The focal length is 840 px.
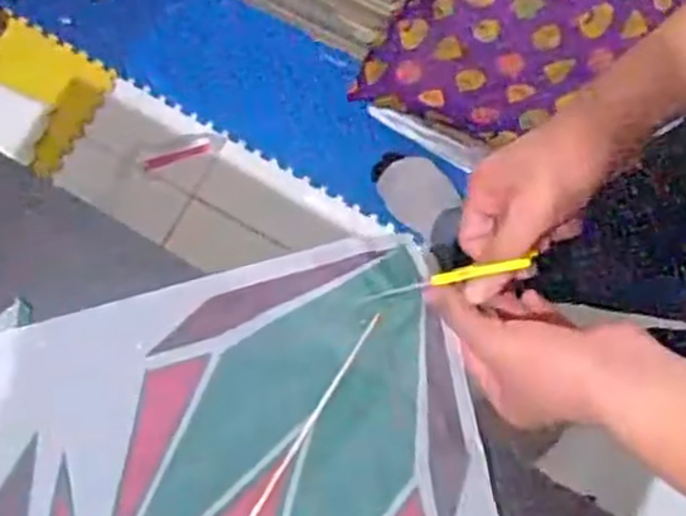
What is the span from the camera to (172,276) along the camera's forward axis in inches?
22.13

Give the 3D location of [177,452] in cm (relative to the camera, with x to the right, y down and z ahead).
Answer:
(-10.4, 12.1, 53.4)

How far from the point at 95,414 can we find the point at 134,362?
4.0cm

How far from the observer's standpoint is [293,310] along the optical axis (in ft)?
1.793

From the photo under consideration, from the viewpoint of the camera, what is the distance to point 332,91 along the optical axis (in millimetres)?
1303

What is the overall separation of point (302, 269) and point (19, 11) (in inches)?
39.18

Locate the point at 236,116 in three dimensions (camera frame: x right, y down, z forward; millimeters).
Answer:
(-169, -224, 1313)

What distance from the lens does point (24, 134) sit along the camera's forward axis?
4.371 feet

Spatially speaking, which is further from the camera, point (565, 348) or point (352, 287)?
point (352, 287)

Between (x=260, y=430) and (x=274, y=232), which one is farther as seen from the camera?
(x=274, y=232)

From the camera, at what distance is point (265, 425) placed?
539 mm

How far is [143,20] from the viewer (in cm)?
132.0

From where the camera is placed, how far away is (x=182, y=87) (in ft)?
4.340

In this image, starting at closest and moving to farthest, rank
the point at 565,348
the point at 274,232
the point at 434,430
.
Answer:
the point at 565,348
the point at 434,430
the point at 274,232

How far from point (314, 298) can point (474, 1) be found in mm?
661

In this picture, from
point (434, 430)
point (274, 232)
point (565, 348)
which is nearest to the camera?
point (565, 348)

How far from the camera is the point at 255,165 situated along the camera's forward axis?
130.9 cm

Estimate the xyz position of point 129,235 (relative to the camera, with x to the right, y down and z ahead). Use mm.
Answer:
(-146, -16, 571)

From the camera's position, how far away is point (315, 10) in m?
1.236

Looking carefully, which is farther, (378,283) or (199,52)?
(199,52)

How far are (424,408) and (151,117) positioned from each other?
3.010 ft

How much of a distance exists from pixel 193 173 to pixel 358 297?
0.809 meters

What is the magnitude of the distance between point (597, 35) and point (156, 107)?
2.209 feet
